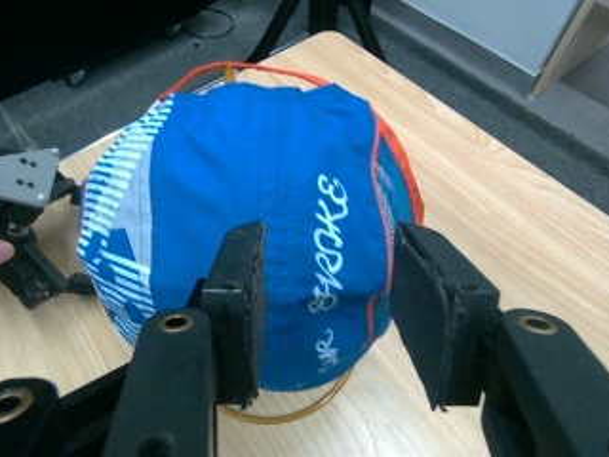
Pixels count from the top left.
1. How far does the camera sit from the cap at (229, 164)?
146 mm.
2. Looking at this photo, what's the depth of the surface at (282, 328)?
154 mm.
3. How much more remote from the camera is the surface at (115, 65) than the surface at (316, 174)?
1384 mm.
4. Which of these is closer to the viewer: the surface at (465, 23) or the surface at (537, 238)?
The surface at (537, 238).
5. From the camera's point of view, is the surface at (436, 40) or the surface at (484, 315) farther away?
The surface at (436, 40).
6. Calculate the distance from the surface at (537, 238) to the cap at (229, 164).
389 mm.
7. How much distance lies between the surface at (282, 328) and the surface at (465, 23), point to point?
1606 mm.
